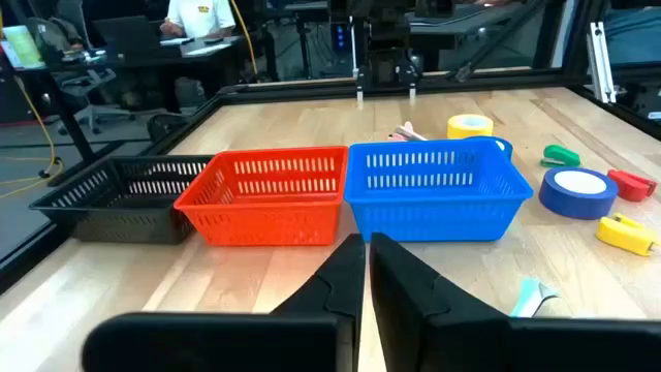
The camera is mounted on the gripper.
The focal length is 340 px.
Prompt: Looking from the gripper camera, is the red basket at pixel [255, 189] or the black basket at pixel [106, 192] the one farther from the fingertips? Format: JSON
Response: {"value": "black basket"}

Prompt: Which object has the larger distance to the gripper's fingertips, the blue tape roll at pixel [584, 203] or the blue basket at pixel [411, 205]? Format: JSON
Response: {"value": "blue tape roll"}

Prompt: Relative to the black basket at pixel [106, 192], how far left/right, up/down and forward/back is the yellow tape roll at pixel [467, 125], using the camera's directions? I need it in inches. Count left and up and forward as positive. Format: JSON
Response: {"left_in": -18.1, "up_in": 3.5, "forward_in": 0.9}

